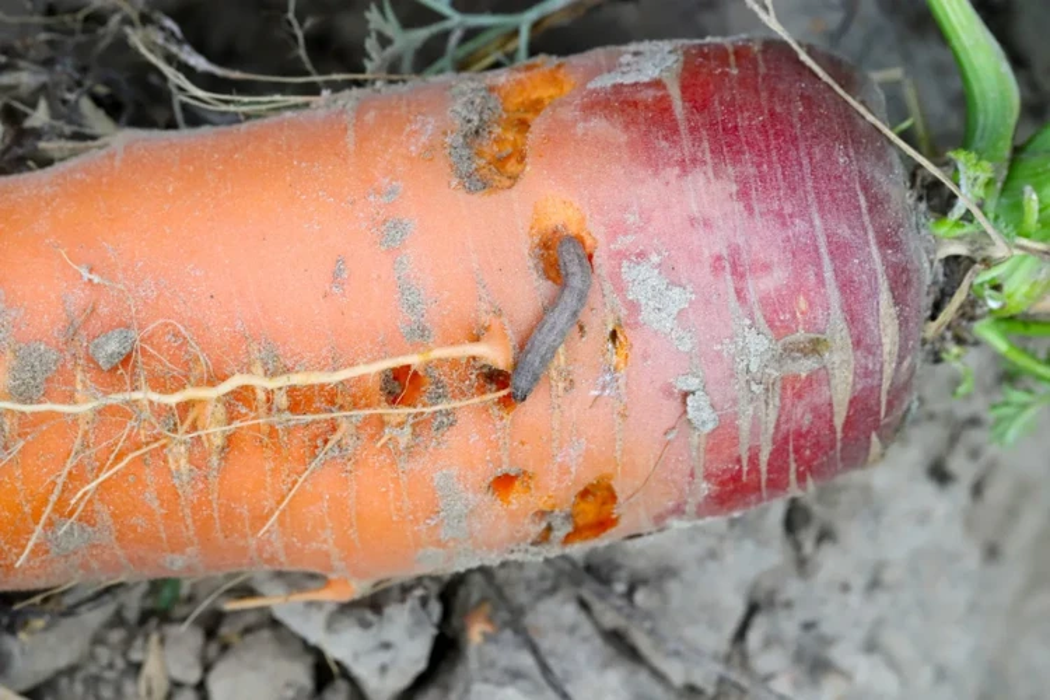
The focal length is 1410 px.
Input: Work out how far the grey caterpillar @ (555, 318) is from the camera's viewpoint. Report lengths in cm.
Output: 11.8cm
